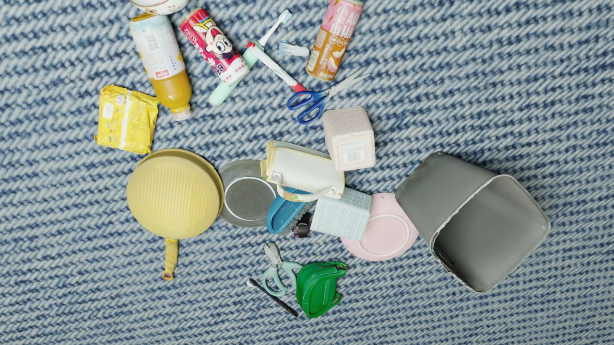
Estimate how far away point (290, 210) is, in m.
0.908
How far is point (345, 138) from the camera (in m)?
0.809
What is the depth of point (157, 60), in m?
0.748
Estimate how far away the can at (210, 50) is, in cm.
76.3
